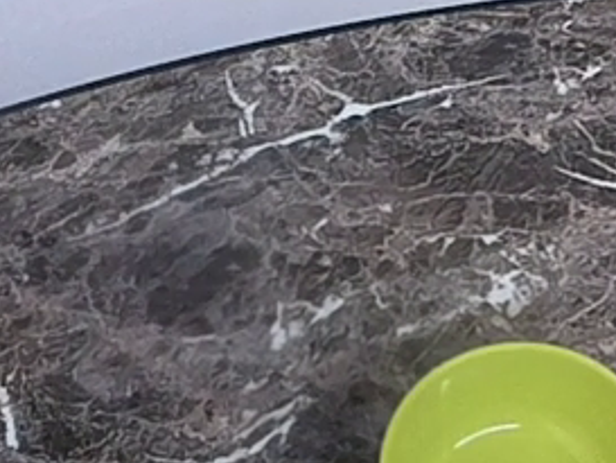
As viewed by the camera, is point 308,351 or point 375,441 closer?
point 375,441

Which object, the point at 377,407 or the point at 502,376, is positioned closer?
the point at 502,376

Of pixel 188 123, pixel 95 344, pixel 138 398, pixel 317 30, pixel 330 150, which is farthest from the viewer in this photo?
pixel 317 30

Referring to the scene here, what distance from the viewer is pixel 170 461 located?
34.9 cm

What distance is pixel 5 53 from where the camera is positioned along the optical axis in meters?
0.532

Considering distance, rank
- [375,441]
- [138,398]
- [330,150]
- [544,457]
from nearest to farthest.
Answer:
[544,457] < [375,441] < [138,398] < [330,150]

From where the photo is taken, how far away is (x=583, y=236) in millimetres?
403

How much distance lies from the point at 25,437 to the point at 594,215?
1.070ft

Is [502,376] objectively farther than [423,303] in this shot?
No

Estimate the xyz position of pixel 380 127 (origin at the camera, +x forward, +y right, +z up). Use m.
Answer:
(0.473, 0.044, 0.064)

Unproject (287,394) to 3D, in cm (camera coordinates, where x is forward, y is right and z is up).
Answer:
(36.4, -1.0, -7.7)

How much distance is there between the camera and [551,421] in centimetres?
31.5

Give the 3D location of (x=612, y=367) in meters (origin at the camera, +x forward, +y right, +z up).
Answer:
(0.351, 0.147, -0.064)

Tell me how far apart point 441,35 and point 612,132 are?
143 mm

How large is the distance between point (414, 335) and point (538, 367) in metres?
0.082

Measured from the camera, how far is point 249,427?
0.355 metres

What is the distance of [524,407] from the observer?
317 millimetres

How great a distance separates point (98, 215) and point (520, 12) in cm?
32.8

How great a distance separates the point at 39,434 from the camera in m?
0.365

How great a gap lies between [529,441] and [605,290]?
10.5 cm

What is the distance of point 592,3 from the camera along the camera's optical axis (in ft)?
1.776

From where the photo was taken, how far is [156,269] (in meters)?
0.423

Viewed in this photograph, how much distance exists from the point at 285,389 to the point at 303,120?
188 millimetres
